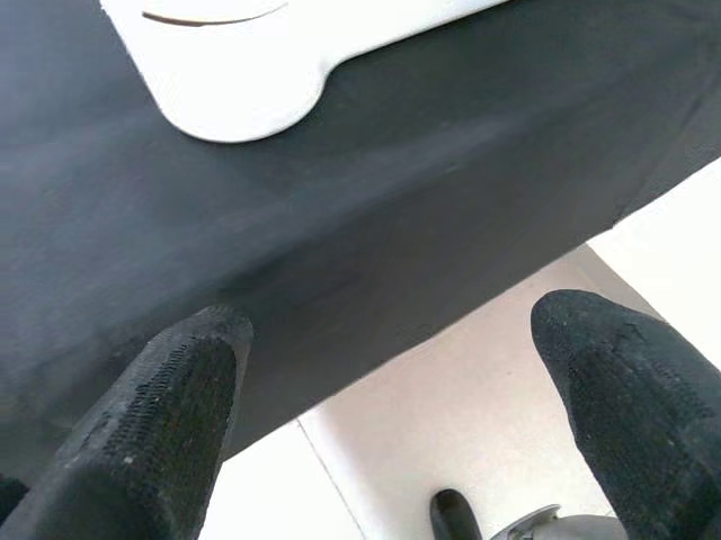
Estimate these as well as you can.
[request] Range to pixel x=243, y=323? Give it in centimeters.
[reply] 10.0cm
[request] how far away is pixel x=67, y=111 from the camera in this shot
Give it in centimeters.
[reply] 19.1cm
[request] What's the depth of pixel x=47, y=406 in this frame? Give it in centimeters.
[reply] 14.1cm
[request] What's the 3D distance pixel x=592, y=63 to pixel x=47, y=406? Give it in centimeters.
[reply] 26.0cm
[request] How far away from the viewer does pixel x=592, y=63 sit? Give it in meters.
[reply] 0.216m
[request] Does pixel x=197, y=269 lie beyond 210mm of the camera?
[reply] No
